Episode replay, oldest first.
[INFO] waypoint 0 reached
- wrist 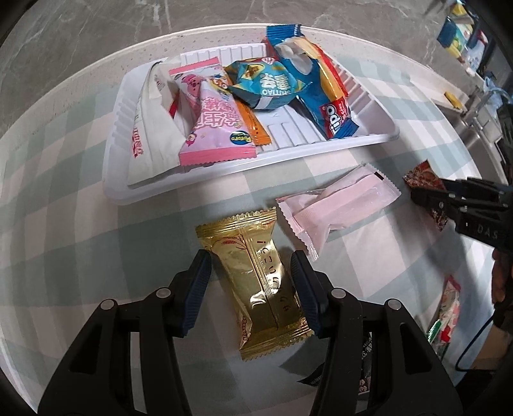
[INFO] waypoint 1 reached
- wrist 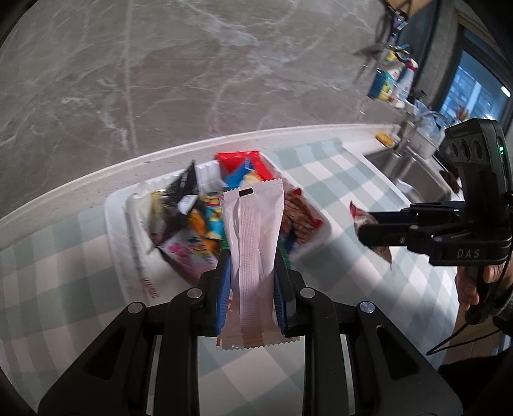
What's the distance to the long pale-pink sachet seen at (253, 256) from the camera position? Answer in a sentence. Along the camera's viewing axis, the long pale-pink sachet seen at (253, 256) is 10.8 cm out.
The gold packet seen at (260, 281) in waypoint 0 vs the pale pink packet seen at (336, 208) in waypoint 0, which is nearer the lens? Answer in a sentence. From the camera's viewpoint, the closer of the gold packet seen at (260, 281) in waypoint 0 and the pale pink packet seen at (336, 208) in waypoint 0 is the gold packet.
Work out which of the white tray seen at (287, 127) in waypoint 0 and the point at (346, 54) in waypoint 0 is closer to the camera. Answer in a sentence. Of the white tray seen at (287, 127) in waypoint 0 and the point at (346, 54) in waypoint 0, nearest the camera position is the white tray seen at (287, 127) in waypoint 0.
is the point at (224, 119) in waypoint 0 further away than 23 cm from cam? no
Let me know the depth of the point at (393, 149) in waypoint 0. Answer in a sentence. The point at (393, 149) in waypoint 0 is at a depth of 18.2 cm.
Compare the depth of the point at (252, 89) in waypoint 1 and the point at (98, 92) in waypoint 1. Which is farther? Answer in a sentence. Between the point at (98, 92) in waypoint 1 and the point at (252, 89) in waypoint 1, the one that lies farther from the camera is the point at (252, 89) in waypoint 1.
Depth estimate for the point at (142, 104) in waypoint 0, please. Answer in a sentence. The distance between the camera and the point at (142, 104) in waypoint 0 comes out to 12.6 cm.
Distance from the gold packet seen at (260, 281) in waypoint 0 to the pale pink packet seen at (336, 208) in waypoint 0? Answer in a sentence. The straight-line distance between the pale pink packet seen at (336, 208) in waypoint 0 and the gold packet seen at (260, 281) in waypoint 0 is 7.0 cm.
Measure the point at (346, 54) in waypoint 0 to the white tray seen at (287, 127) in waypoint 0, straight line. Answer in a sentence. distance from the point at (346, 54) in waypoint 0 to the white tray seen at (287, 127) in waypoint 0 is roughly 24.2 cm
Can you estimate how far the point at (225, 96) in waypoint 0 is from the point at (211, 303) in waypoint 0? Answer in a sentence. Between the point at (211, 303) in waypoint 0 and the point at (225, 96) in waypoint 0, the distance is 14.6 cm.
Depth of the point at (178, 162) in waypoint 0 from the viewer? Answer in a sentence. The estimated depth of the point at (178, 162) in waypoint 0 from the camera is 12.4 cm.
